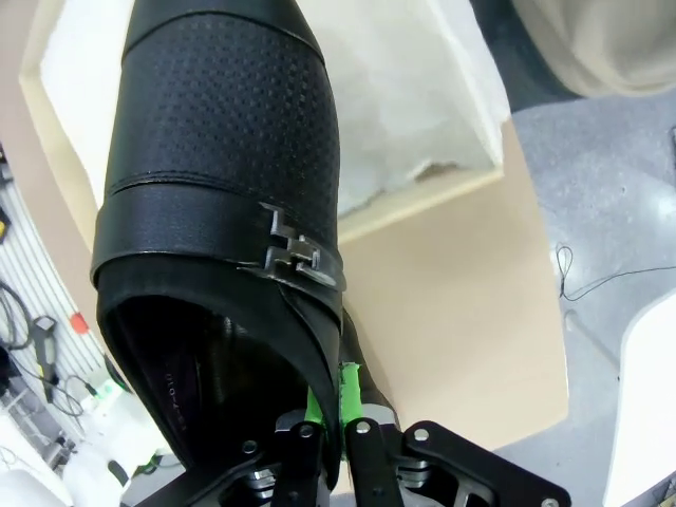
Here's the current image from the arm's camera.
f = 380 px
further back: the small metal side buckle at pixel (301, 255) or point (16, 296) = point (16, 296)
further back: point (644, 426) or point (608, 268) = point (608, 268)
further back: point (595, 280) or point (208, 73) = point (595, 280)
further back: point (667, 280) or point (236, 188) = point (667, 280)
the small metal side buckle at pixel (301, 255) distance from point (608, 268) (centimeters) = 162.4
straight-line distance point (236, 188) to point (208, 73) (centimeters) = 3.9
